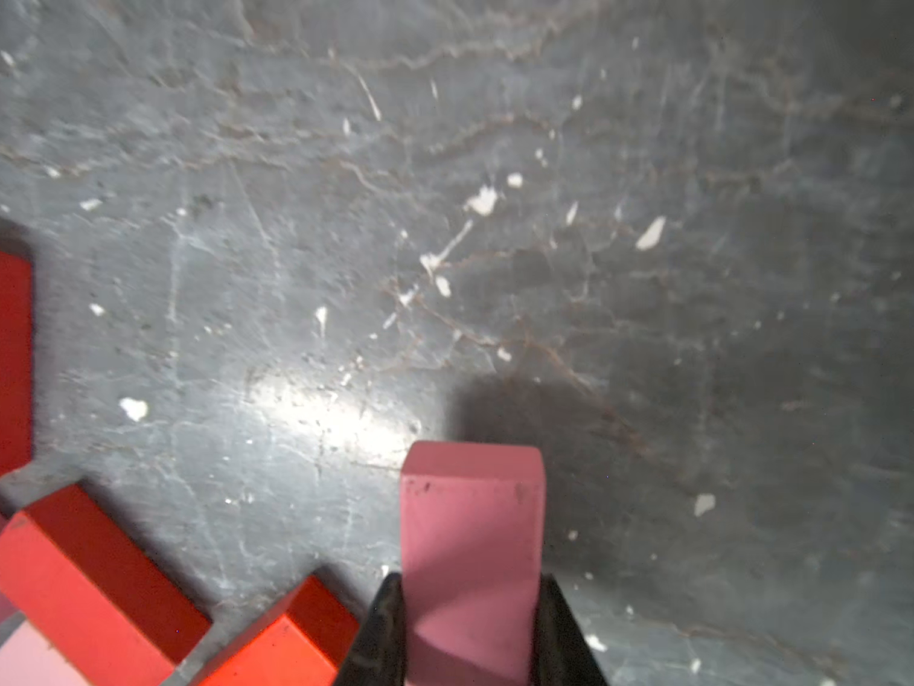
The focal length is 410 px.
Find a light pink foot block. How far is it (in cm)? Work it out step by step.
Position in the image: (471, 489)
Endpoints: (402, 583), (539, 583)
Apparent size = 539 − 402 = 137 px
True size ≈ 3.1 cm
Distance = focal length × true size / apparent size = 410 × 3.1 / 137 = 9.3 cm
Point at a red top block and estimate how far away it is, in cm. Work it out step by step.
Position in the image: (65, 564)
Endpoints: (15, 515), (172, 672)
Apparent size = √((172 − 15)² + (672 − 515)²) = 222 px
True size ≈ 6.0 cm
Distance = focal length × true size / apparent size = 410 × 6.0 / 222 = 11.1 cm
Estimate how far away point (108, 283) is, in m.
0.111
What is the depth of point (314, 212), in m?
0.099
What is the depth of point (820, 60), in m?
0.078
